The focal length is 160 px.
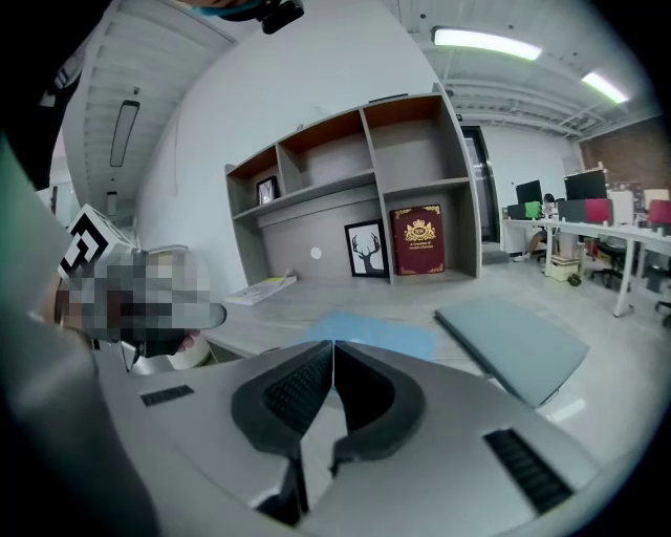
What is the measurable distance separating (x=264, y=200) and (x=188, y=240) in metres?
1.023

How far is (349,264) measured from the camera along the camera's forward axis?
0.625 metres

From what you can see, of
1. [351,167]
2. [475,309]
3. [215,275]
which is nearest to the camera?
[475,309]

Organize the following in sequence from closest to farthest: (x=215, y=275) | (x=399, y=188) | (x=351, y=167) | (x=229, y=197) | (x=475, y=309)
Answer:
(x=475, y=309) → (x=399, y=188) → (x=351, y=167) → (x=229, y=197) → (x=215, y=275)

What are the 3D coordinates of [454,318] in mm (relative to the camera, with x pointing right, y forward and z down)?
(196, 220, 86)

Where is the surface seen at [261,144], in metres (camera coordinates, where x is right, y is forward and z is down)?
(-0.362, 0.621, -0.599)

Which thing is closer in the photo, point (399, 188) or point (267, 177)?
point (399, 188)

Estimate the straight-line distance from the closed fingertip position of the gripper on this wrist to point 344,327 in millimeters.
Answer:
187

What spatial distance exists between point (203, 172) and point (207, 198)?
201 millimetres

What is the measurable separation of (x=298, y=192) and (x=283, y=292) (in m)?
0.359

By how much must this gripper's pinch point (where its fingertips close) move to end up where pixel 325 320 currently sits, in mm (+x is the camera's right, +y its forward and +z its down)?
(-14, 211, 58)

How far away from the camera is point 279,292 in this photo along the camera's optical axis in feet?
1.924

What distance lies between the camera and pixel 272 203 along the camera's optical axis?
21.06 inches

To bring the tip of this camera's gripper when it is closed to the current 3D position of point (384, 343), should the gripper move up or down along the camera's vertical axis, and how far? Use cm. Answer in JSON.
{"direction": "down", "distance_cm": 6.5}

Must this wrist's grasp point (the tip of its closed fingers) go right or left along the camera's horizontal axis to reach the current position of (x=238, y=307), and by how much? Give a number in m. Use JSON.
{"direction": "left", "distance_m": 0.324}

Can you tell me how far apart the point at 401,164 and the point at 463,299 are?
0.467m

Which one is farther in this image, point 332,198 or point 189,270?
point 189,270

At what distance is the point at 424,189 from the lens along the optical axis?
1.286 ft

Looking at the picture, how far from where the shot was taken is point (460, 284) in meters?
0.357

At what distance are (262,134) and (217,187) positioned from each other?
1.465 ft

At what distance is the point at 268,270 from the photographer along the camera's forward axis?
0.782 meters

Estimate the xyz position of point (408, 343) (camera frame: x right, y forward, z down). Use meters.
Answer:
(0.109, 0.212, 0.115)

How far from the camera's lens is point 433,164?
0.432m

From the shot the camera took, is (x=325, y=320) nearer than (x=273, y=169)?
Yes

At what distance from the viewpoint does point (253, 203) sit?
0.707m

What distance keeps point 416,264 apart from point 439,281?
0.104 m

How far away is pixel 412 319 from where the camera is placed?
0.272 meters
